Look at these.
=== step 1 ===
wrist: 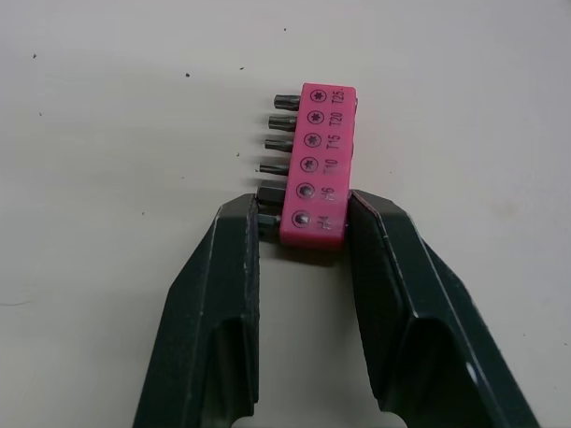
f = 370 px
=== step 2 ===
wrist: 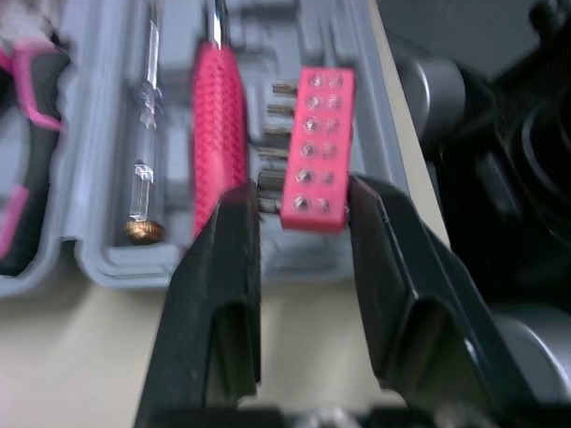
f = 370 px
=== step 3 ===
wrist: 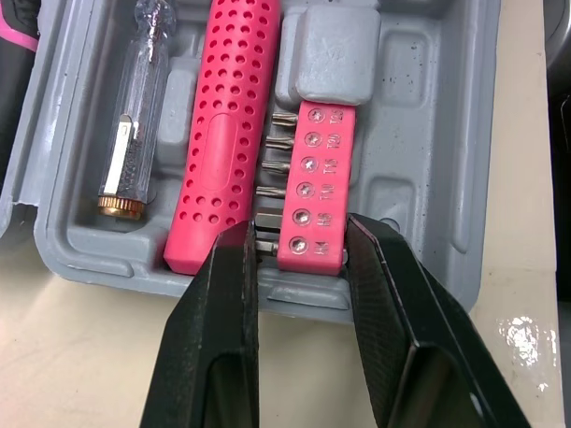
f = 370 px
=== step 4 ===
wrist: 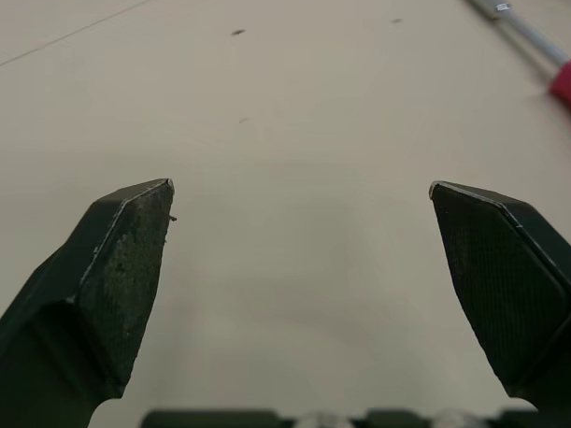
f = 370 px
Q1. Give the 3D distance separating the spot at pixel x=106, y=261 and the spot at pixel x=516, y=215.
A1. 2.9 in

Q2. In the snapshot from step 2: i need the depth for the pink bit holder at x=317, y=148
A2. 3.8 in

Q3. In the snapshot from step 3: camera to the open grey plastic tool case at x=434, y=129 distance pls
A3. 4.4 in

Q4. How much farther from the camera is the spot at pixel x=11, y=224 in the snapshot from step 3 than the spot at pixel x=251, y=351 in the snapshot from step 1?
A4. 1.6 in

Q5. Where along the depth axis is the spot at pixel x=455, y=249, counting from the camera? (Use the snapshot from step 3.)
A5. 3.8 in

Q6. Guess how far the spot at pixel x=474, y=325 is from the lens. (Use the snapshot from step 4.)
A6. 3.1 in

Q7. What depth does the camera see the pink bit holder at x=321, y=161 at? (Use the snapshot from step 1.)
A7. 3.7 in

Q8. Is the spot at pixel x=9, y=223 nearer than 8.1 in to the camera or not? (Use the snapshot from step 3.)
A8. yes

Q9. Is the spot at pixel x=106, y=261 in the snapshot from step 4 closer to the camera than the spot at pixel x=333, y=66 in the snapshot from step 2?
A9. yes

